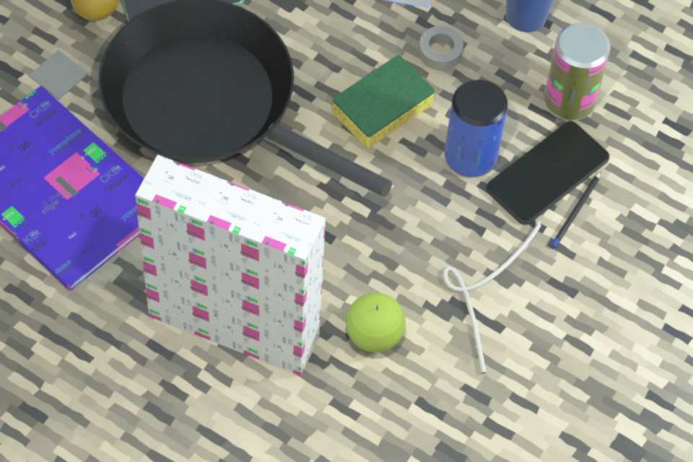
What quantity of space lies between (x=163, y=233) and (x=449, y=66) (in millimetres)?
540

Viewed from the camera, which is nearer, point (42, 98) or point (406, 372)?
point (406, 372)

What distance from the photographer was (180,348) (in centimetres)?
225.2

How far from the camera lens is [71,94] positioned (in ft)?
7.947

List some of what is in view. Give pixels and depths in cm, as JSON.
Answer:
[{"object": "pan", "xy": [208, 86], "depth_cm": 243.0}]

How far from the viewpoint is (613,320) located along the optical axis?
229.1 cm

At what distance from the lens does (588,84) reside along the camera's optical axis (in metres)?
2.360

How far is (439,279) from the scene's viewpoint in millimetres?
2310

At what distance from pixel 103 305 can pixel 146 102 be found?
11.27 inches

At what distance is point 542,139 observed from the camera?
7.919ft

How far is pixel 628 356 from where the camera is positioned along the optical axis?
2.268m

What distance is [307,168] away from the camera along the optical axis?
2380 mm

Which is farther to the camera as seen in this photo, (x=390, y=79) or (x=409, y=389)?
(x=390, y=79)

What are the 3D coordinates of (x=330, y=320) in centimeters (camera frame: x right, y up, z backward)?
(-1.9, -10.4, -227.7)

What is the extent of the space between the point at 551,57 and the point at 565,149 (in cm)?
14.5

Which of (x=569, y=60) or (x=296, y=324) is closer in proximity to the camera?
(x=296, y=324)

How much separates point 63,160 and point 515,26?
60.1 cm

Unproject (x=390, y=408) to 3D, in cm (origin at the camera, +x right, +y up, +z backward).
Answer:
(5.1, -20.3, -222.3)
